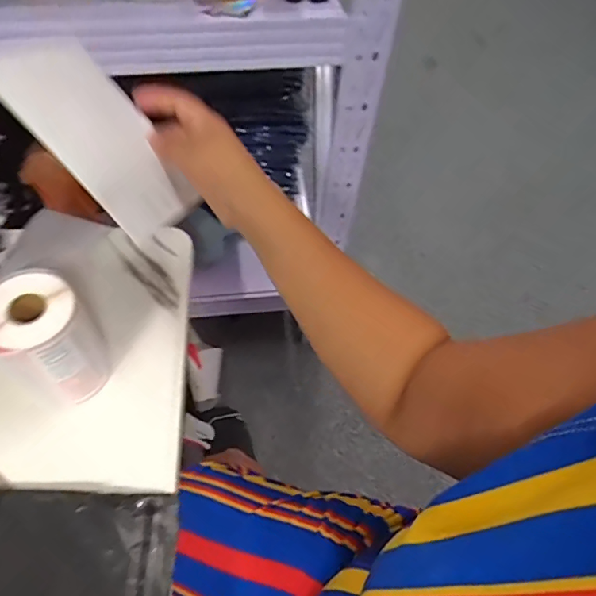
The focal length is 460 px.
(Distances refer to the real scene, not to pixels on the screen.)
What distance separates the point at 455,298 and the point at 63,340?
96.0cm

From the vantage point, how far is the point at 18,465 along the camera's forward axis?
1.291ft

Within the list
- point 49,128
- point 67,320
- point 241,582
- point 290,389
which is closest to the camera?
point 49,128

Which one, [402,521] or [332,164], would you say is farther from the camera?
[332,164]

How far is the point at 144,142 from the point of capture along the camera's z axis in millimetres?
369

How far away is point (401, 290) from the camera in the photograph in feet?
3.879

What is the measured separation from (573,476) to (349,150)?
1.708 ft

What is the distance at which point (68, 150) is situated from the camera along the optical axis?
301mm

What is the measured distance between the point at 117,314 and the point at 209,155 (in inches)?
7.64

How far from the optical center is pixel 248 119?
0.868 m

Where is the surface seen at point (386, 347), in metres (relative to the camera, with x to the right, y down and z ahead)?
(0.067, 0.039, 0.358)

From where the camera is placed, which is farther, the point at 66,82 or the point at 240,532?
the point at 240,532

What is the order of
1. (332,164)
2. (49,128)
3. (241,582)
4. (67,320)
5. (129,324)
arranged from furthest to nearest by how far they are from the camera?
(332,164) > (129,324) > (241,582) > (67,320) > (49,128)

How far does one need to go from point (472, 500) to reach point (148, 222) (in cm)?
27.4

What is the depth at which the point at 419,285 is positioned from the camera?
1148 millimetres

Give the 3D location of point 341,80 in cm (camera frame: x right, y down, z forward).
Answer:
(4.9, -24.9, 55.6)

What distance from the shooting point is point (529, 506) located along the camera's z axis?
197 millimetres

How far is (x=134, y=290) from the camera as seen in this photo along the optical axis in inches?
18.29

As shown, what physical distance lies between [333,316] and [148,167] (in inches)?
7.31

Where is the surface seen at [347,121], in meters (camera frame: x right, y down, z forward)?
(0.060, -0.220, 0.599)

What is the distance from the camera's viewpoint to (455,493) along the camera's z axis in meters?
0.233

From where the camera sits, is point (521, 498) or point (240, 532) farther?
point (240, 532)

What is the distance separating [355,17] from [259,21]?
0.099 meters
